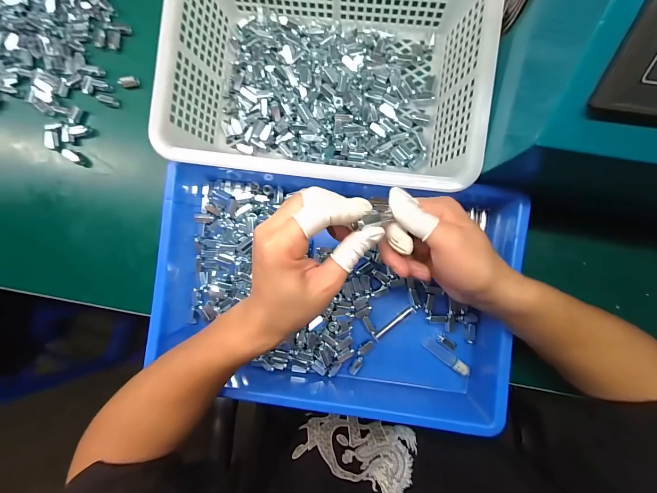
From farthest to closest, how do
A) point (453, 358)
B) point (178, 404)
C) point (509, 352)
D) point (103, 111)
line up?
point (103, 111) → point (453, 358) → point (509, 352) → point (178, 404)

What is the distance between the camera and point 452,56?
0.332 m

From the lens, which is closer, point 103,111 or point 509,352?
point 509,352

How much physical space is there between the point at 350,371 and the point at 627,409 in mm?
266

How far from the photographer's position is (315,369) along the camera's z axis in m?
0.355

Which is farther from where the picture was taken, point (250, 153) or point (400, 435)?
point (250, 153)

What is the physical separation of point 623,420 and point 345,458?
0.887ft

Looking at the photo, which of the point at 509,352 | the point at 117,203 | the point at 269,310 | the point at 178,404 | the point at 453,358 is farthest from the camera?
the point at 117,203

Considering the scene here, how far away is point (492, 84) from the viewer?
0.277m

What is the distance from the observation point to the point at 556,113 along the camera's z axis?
0.186m

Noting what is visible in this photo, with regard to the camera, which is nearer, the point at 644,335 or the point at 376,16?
the point at 644,335

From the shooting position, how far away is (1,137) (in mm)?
399

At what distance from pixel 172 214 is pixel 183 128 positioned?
0.093 metres

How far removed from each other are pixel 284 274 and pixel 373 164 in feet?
0.696

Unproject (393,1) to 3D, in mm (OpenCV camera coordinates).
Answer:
(72, -270, 332)

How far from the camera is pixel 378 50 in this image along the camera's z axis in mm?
357

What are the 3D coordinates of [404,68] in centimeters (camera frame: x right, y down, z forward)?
(9.2, -21.4, 36.3)

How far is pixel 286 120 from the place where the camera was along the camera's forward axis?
0.355 m

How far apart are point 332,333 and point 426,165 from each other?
0.226 metres

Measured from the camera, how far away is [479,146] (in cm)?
27.7

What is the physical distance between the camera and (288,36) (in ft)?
1.161

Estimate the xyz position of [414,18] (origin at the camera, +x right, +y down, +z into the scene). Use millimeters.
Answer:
(99, -262, 347)
